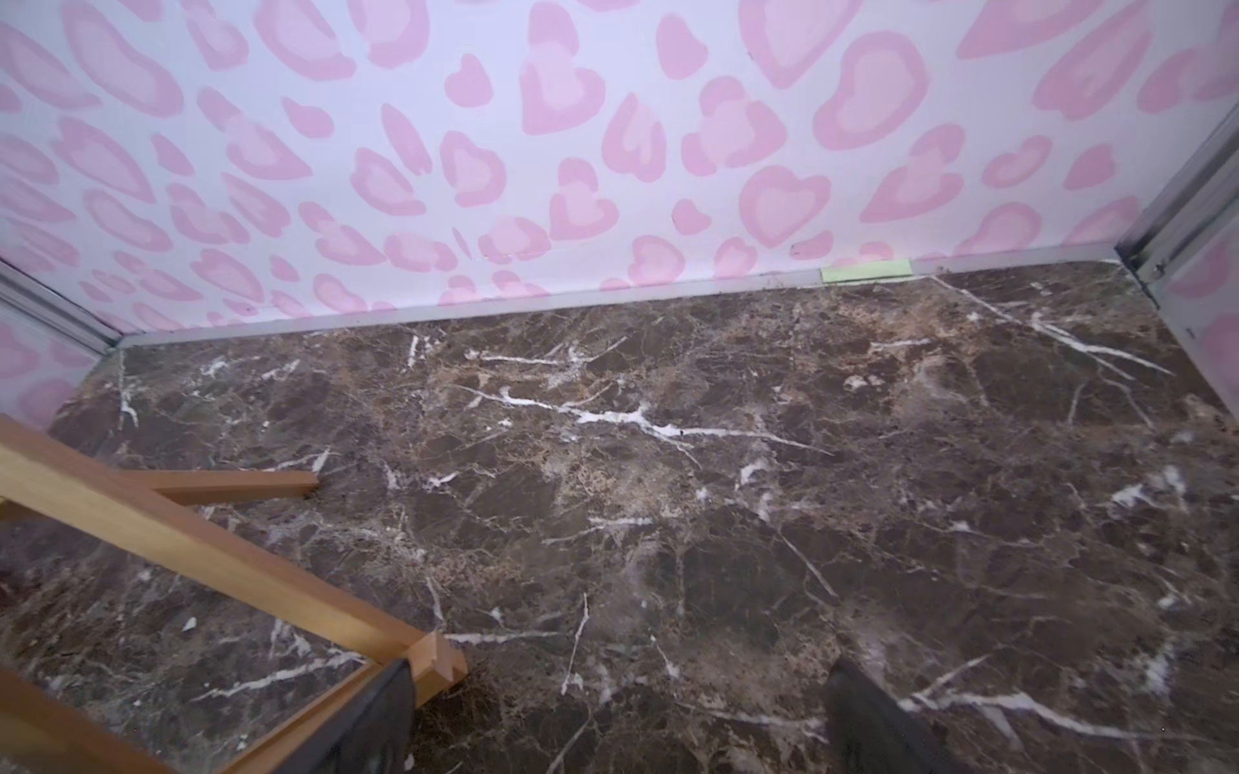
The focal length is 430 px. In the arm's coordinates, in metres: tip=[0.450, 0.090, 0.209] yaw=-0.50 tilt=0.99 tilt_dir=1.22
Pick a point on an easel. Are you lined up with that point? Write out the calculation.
Easel: at (126, 509)
Going straight down, the gripper lands at: (689, 644)
Offset right in the image ~ -0.214 m
Offset up in the image ~ 0.043 m
Image right, in the arm's axes = (cos(yaw), sin(yaw)) = (cos(-0.50), sin(-0.50)) = (0.878, -0.479)
Image up, in the arm's axes = (-sin(yaw), cos(yaw)) = (0.479, 0.878)
Move = offset right * image right + offset up * image up = -0.214 * (0.878, -0.479) + 0.043 * (0.479, 0.878) = (-0.167, 0.140) m
Goal = tip + move = (0.450, 0.090) + (-0.167, 0.140) = (0.283, 0.230) m
Distance to move = sqrt((-0.167)**2 + 0.140**2) = 0.218 m
Lined up (within 0.02 m)? 0.218 >= 0.02, so no
